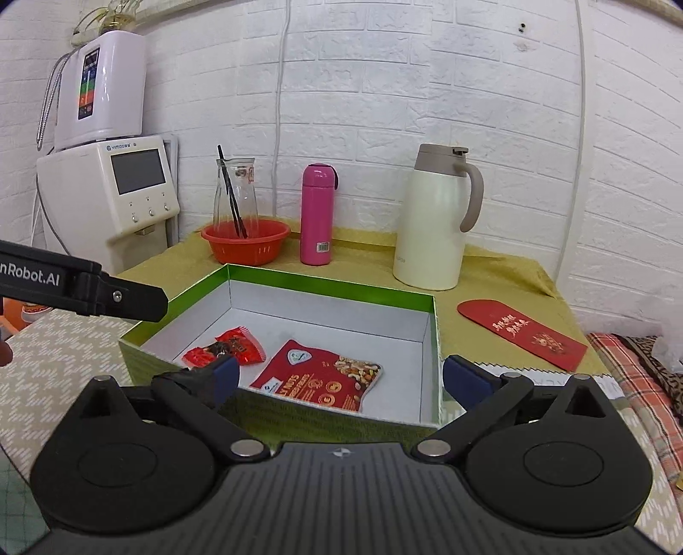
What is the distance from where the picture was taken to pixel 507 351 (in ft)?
1.270

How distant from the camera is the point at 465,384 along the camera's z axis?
11.2 cm

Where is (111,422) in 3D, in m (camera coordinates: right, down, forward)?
(-0.053, 0.033, 0.053)

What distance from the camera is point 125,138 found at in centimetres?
57.0

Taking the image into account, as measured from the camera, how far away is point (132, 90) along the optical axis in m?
0.560

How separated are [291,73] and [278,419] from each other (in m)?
0.678

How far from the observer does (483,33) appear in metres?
0.469

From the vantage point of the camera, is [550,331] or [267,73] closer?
[550,331]

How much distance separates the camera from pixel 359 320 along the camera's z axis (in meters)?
0.404

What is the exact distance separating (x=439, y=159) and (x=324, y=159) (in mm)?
261

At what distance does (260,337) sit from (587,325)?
0.762 meters

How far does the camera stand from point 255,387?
295 millimetres

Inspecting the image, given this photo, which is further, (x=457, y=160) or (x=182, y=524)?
(x=457, y=160)

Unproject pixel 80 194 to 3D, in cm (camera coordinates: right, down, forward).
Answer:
(-62.5, -19.9, 54.9)

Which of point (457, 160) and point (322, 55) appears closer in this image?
point (457, 160)

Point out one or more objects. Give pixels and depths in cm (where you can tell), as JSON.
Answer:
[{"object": "screen", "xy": [132, 188], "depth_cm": 59.5}, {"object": "yellow-green tablecloth", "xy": [503, 278], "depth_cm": 61.4}, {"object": "pink bottle", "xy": [316, 213], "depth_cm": 61.0}, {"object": "glass carafe", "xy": [236, 194]}, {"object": "cream thermal jug", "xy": [435, 217], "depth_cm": 52.8}, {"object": "orange basket", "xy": [243, 244], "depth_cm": 56.5}]

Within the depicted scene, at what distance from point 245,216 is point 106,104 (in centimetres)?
45.8

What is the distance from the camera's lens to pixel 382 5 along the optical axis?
492 mm
